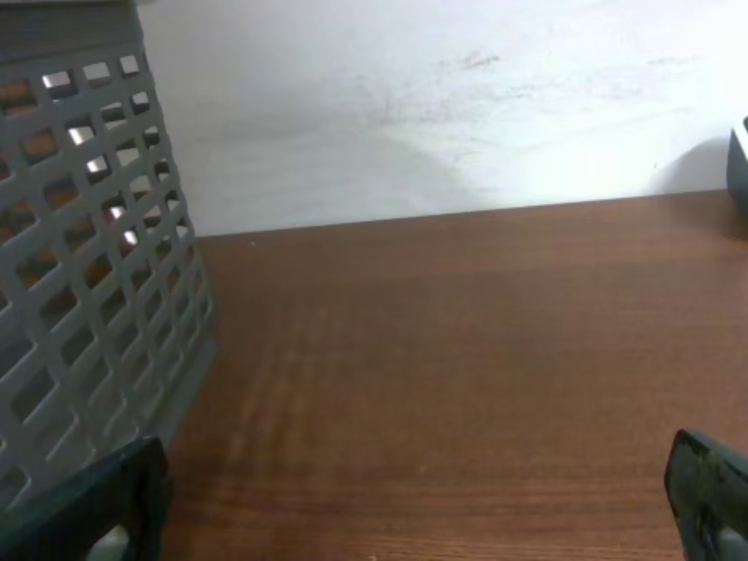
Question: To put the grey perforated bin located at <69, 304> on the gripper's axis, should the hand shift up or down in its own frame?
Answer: down

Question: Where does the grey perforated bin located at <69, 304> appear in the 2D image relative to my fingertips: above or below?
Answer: above

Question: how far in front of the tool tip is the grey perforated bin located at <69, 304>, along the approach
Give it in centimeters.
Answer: roughly 15.4 cm

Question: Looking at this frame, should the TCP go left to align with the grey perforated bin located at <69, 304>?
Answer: yes

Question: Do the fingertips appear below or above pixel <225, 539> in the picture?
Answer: above

